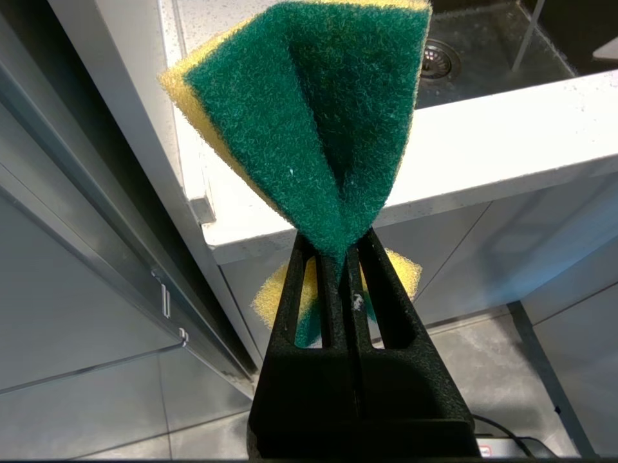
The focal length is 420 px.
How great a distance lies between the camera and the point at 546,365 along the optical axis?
1.070 m

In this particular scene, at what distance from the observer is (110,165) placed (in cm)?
26.1

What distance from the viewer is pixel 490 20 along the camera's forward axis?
0.825 metres

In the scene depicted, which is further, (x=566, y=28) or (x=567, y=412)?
(x=567, y=412)

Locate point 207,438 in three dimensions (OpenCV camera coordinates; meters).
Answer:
(-0.252, 0.517, 1.020)

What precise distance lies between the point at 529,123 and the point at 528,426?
886 millimetres

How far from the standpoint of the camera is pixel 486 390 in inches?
41.08

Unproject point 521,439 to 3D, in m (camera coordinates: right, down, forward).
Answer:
(0.481, 0.470, 0.934)

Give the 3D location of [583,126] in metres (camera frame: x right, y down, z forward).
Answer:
(0.275, -0.106, 0.420)

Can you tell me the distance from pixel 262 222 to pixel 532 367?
999 mm

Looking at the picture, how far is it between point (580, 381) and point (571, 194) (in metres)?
0.672

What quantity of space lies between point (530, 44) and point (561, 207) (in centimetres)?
42.9

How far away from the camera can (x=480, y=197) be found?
403mm

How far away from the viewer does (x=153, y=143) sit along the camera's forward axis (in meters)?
0.262

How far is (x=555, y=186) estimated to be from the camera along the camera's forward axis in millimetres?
463

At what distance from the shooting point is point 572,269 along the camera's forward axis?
891 millimetres

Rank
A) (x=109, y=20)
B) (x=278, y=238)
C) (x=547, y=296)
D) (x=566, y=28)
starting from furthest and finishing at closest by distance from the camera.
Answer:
(x=547, y=296) → (x=566, y=28) → (x=278, y=238) → (x=109, y=20)

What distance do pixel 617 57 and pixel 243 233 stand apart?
18.95 inches

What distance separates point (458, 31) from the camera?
0.815 m

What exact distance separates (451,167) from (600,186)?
23.4 cm

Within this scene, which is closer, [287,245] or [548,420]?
[287,245]

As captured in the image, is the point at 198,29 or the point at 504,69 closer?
the point at 198,29

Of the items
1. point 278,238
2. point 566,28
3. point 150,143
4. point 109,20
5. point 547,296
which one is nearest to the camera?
point 109,20
